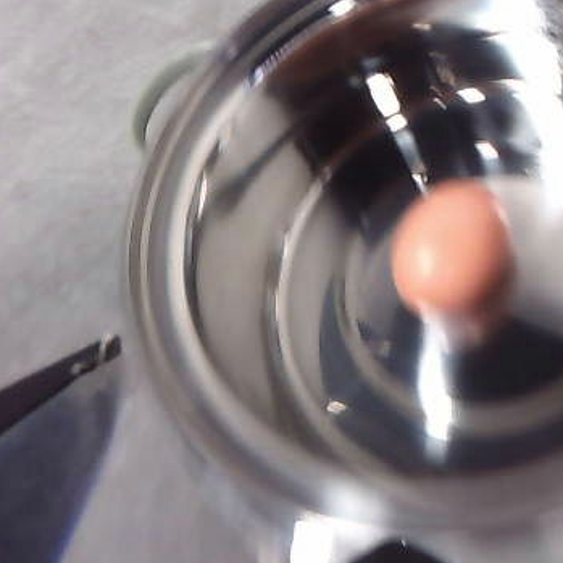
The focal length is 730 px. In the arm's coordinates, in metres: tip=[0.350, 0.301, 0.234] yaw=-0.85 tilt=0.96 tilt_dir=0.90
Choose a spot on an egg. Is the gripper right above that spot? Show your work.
Egg: at (452, 254)
Where the gripper would land: (460, 476)
Offset right in the picture ≈ -0.003 m
Offset up in the picture ≈ 0.091 m
Picture right, in the arm's axes = (cos(yaw), sin(yaw)) = (cos(-0.85), sin(-0.85)) = (0.660, -0.751)
Picture up, in the arm's axes = (-sin(yaw), cos(yaw)) = (0.751, 0.660)
Move = offset right × picture right + offset up × picture up = -0.003 × (0.660, -0.751) + 0.091 × (0.751, 0.660) = (0.066, 0.062) m
Goal = tip + move = (0.350, 0.301) + (0.066, 0.062) = (0.416, 0.363) m
Length of the move = √(0.066² + 0.062²) = 0.091 m
Lined up (within 0.02 m)? 0.091 ≥ 0.02, so no
